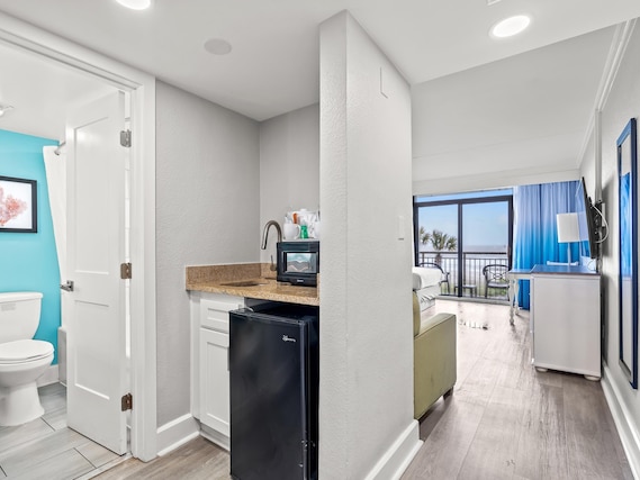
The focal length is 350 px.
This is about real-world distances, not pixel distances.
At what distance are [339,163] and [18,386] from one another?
2.68 meters

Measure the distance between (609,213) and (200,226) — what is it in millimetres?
3164

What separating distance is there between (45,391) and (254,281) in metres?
1.98

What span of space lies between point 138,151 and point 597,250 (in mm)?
3866

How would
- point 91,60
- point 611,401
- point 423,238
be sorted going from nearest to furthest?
point 91,60 → point 611,401 → point 423,238

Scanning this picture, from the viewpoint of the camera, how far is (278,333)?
1.66 metres

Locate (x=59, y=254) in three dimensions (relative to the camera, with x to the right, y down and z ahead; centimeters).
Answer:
(-220, 12, 289)

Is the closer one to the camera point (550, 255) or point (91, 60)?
point (91, 60)

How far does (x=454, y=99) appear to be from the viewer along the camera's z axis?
120 inches

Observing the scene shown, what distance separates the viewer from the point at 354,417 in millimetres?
1522

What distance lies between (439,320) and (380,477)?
4.14ft

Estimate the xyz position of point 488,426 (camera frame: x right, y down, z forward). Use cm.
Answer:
(109, 121, 235)

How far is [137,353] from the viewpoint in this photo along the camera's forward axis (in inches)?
77.9

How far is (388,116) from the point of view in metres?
1.89

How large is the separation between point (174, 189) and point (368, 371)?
1542 millimetres

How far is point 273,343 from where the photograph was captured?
1671mm

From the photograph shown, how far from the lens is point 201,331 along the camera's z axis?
2.19 metres

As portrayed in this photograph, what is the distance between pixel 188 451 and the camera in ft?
6.81

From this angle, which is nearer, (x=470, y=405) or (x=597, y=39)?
(x=597, y=39)

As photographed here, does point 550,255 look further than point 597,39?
Yes

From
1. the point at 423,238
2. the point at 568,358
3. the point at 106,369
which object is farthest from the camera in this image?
the point at 423,238

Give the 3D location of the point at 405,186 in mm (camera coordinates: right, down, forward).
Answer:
(498, -317, 2102)

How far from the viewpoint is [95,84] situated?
7.00ft
